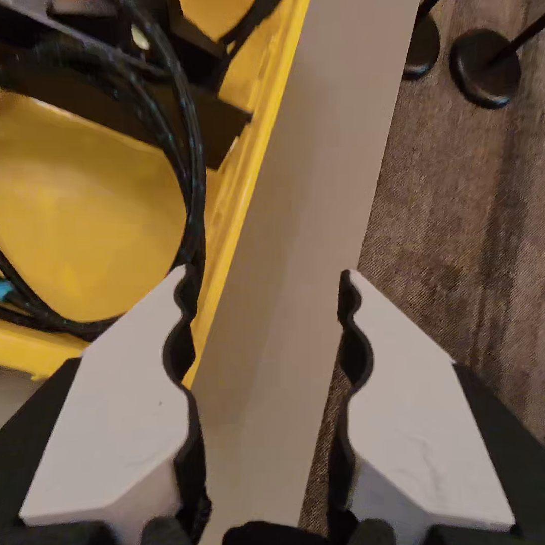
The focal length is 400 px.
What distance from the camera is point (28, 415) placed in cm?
7.5

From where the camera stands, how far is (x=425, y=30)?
1223 mm

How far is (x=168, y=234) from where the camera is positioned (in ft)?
0.880

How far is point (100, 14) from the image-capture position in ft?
0.764

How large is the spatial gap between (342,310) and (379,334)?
0.099 feet

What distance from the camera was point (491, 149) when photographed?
127.9 centimetres

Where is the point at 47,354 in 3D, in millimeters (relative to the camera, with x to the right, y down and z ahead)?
(-105, 40, 184)

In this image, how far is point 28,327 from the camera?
22.6 cm

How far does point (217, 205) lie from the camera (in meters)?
0.234

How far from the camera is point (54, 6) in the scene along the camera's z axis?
0.760ft

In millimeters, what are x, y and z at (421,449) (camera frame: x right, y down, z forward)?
(26, 32, 69)

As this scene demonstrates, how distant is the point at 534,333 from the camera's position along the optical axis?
1.204 metres

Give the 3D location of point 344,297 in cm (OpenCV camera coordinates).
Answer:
(2.3, 0.9, 12.6)
